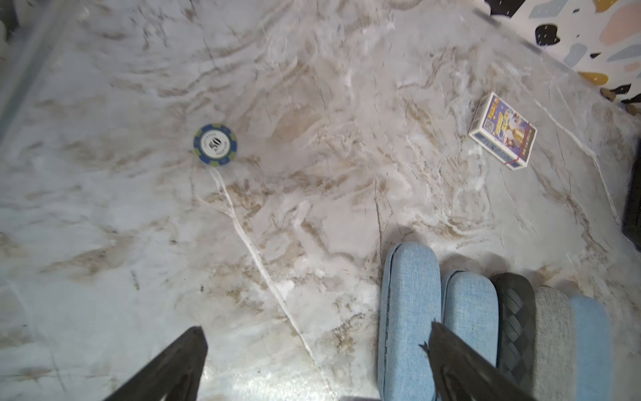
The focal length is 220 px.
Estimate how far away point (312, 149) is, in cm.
24.7
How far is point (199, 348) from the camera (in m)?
0.089
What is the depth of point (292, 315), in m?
0.224
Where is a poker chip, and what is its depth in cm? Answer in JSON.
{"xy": [214, 139], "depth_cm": 22.2}
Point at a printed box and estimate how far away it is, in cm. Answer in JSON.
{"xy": [504, 132], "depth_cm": 29.6}
